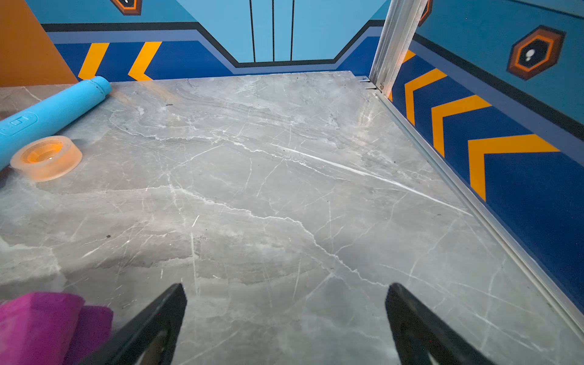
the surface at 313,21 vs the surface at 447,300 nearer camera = surface at 447,300
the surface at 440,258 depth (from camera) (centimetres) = 18.1
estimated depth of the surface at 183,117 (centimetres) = 30.4
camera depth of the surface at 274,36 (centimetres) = 37.7
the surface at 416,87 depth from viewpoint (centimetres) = 37.6
